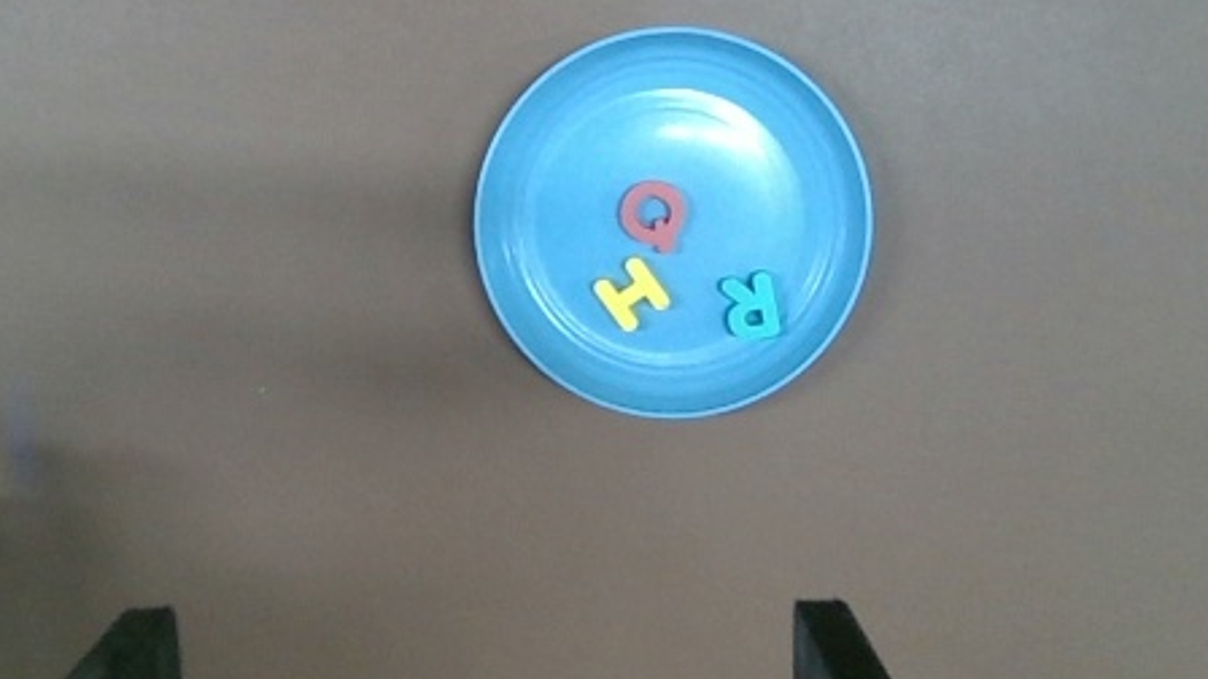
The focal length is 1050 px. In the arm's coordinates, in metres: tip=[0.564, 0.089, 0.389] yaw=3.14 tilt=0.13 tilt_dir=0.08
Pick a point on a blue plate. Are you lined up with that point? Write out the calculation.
Blue plate: pixel (675, 187)
Spot straight below the gripper: (628, 260)
Offset right in the image: about 0.024 m
Offset up in the image: about 0.038 m
Image right, in the arm's axes = (cos(yaw), sin(yaw)) = (cos(3.14), sin(3.14)) = (-1.000, 0.002)
Image up, in the arm's axes = (-sin(yaw), cos(yaw)) = (-0.002, -1.000)
Move = offset right * image right + offset up * image up = 0.024 * (-1.000, 0.002) + 0.038 * (-0.002, -1.000) = (-0.024, -0.038) m
Target = tip + move = (0.564, 0.089) + (-0.024, -0.038) = (0.540, 0.051) m
Length of the move = sqrt((-0.024)^2 + (-0.038)^2) = 0.045 m
Lined up (within 0.02 m)? 0.045 >= 0.02, so no
